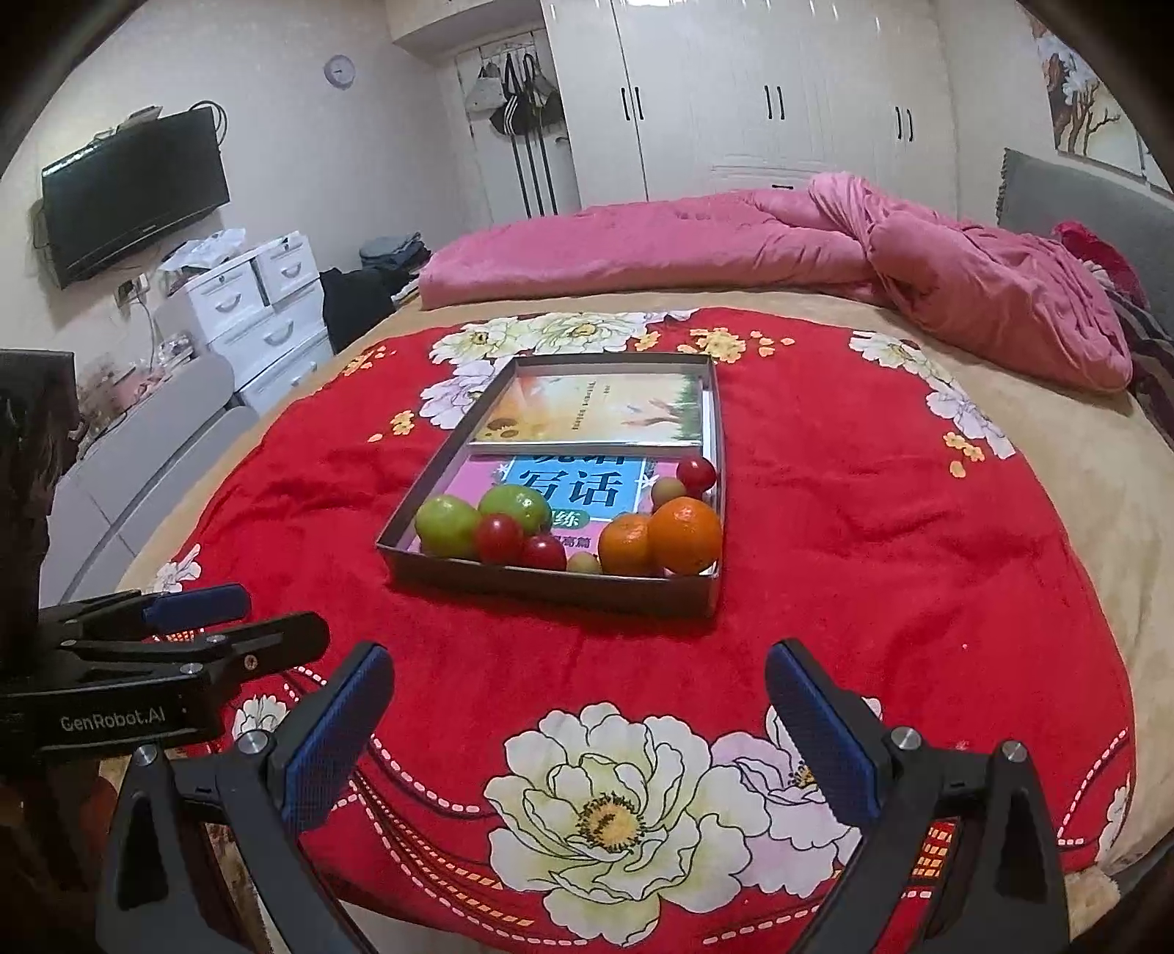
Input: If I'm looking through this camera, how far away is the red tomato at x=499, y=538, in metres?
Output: Maybe 0.259 metres.
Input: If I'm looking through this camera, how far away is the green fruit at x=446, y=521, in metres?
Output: Maybe 0.267 metres.
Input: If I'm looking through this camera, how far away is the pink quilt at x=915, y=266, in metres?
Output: Maybe 0.450 metres.
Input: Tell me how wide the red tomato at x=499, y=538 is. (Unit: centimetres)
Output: Just about 3.0 centimetres.
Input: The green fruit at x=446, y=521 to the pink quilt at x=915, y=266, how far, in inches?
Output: I'd say 27.7 inches.
